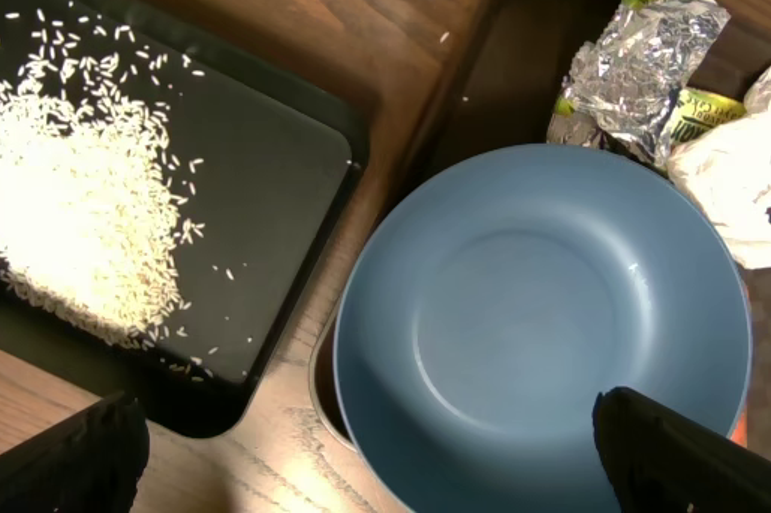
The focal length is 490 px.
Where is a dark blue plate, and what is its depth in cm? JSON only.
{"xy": [545, 289], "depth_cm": 27.7}
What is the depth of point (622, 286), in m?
0.27
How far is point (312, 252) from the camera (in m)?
0.28
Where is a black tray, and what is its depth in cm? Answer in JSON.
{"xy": [276, 133], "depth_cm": 27.1}
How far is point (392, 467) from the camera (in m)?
0.25
